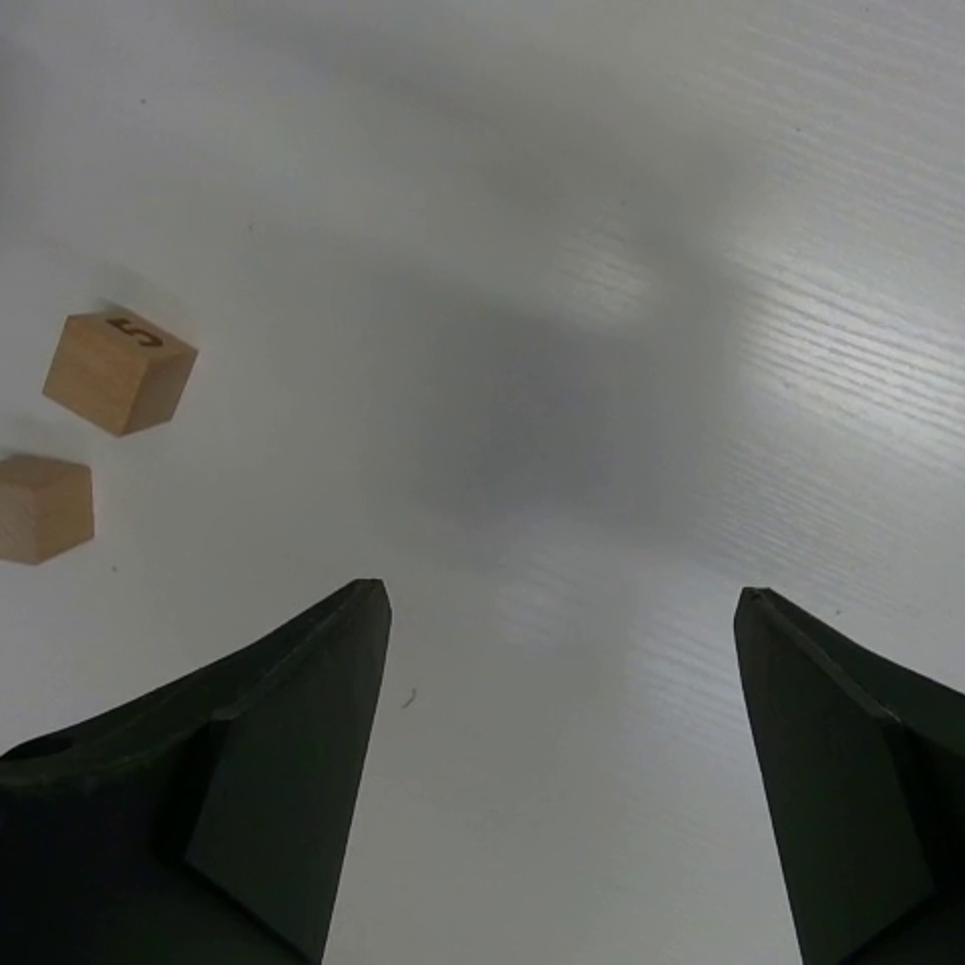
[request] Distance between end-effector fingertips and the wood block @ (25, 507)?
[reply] 222 mm
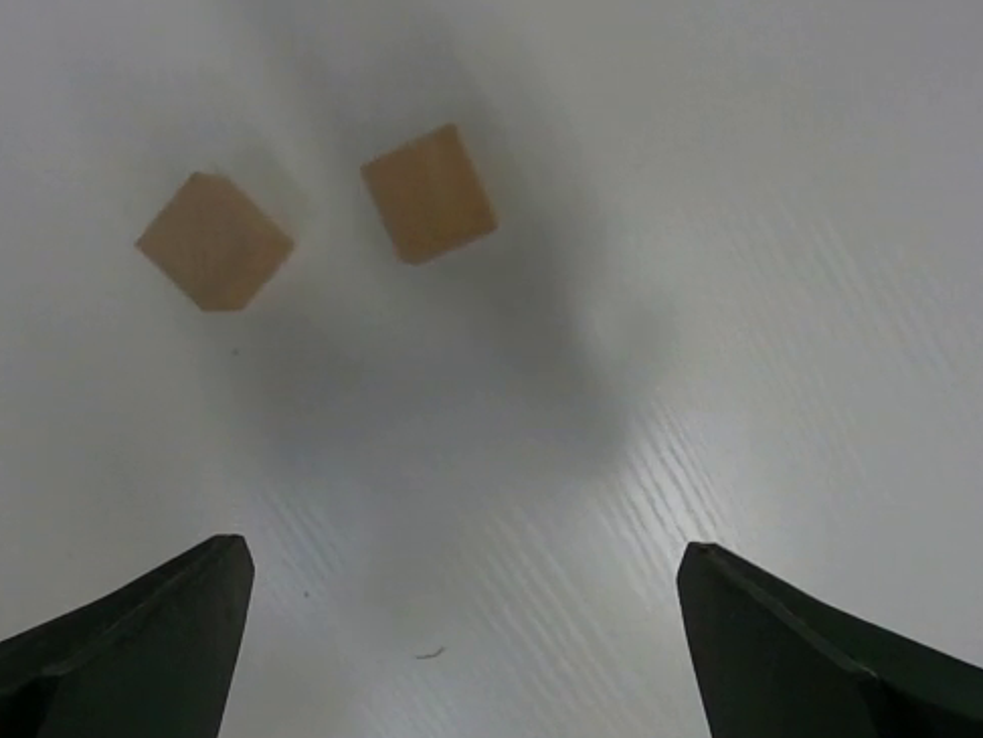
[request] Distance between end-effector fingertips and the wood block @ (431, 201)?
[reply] 123 mm
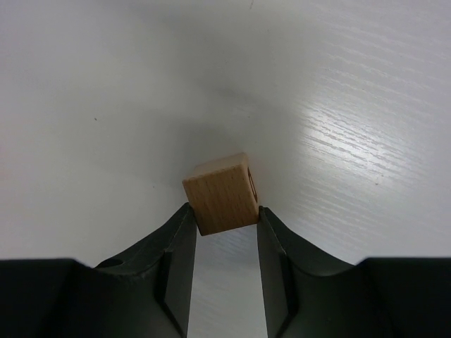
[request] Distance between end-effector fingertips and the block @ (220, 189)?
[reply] 24 mm
